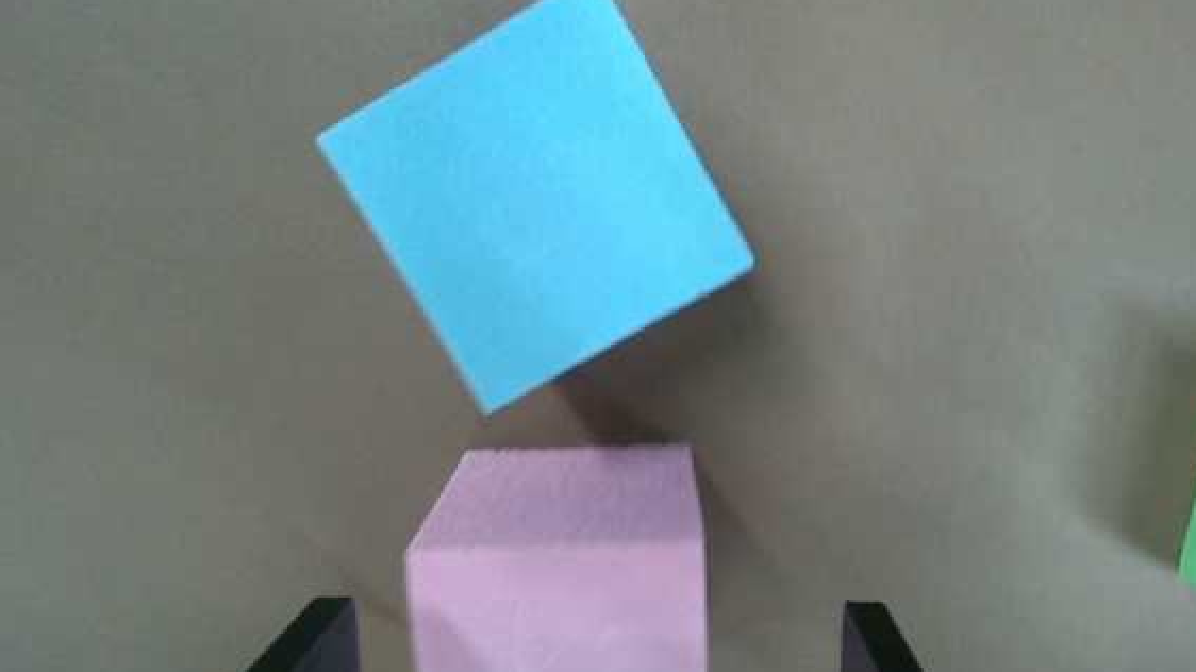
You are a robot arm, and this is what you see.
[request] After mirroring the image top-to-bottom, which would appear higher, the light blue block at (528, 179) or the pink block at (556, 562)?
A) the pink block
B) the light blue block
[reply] A)
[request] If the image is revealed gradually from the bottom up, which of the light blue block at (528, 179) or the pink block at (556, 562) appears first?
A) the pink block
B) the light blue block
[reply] A)
